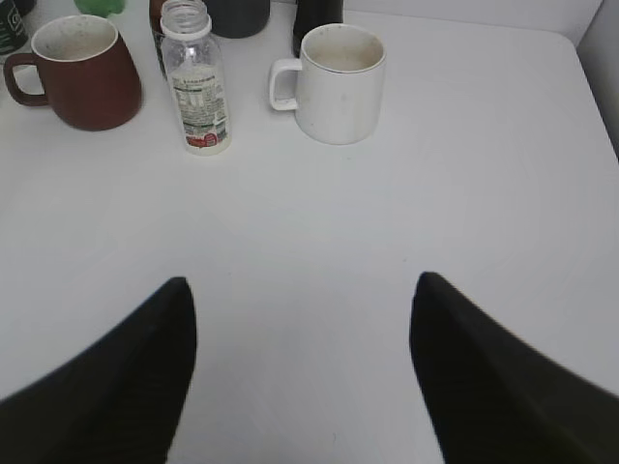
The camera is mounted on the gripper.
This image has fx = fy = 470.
**is the camera less than 20in away from the point at x=157, y=260
True or false?**
true

**Need depth of the point at x=184, y=20 from the camera. Measure in inches.**
14.6

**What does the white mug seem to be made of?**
It looks like glazed ceramic.

**Checking: how far is the point at x=94, y=145 from my camera right now (inches)?**
18.5

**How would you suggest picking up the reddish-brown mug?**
Gently, by its handle.

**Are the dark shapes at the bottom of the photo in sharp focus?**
No, they look blurry compared with the things on the table.

**In this image, is the spot seen at x=195, y=78 over 12in away from the camera? True or false?**
true

